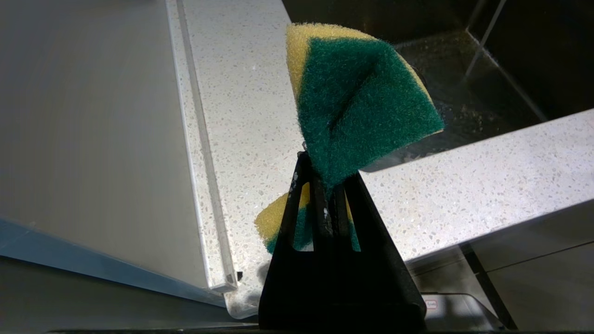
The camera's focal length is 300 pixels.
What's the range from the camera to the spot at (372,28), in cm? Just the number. 67.4
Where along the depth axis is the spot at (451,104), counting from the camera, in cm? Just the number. 64.6
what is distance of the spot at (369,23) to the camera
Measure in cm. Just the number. 66.0
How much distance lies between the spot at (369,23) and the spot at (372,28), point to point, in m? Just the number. 0.017
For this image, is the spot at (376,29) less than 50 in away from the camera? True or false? True.
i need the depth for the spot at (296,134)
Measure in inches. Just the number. 14.3
